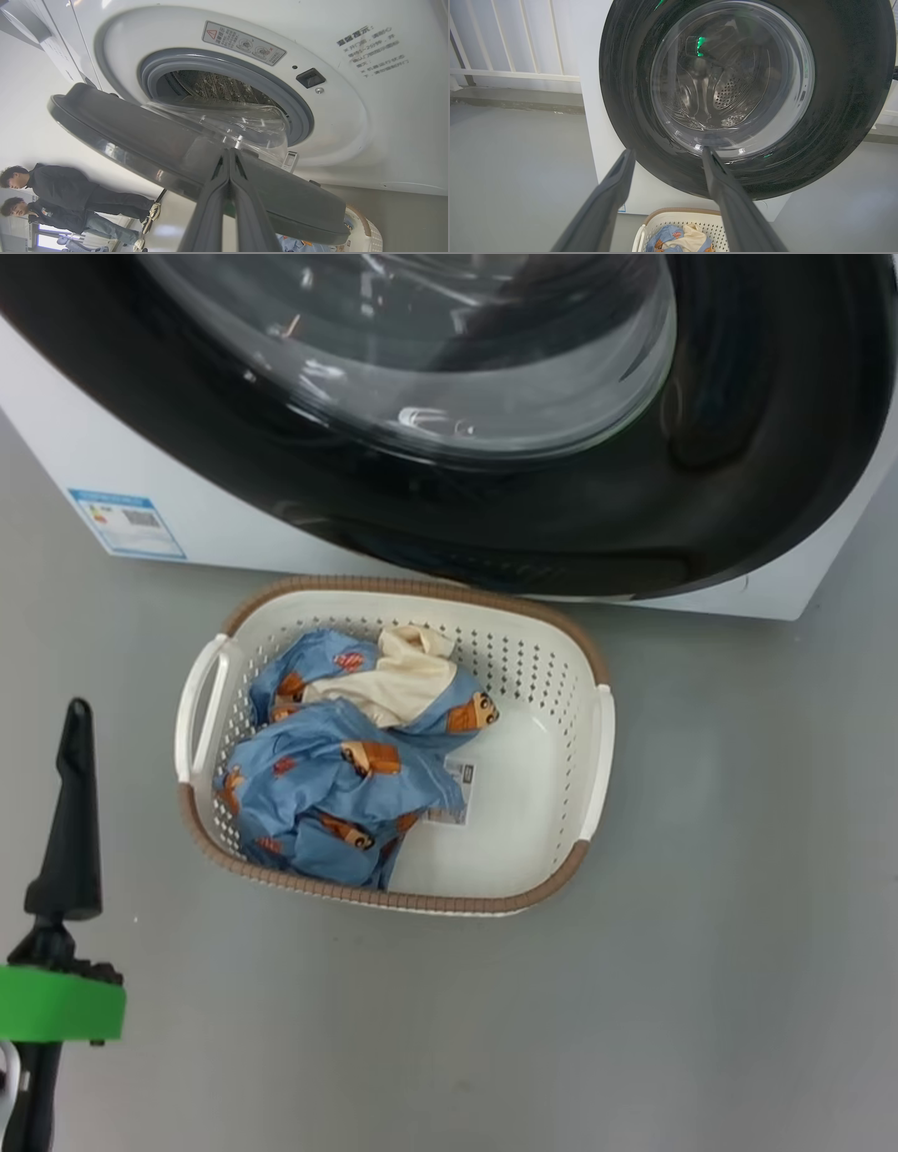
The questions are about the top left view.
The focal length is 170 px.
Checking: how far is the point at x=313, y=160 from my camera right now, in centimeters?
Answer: 37.3 cm
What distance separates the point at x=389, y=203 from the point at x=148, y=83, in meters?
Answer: 0.597 m
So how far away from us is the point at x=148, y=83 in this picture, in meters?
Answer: 0.307 m
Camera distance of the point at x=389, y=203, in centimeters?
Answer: 39.1 cm
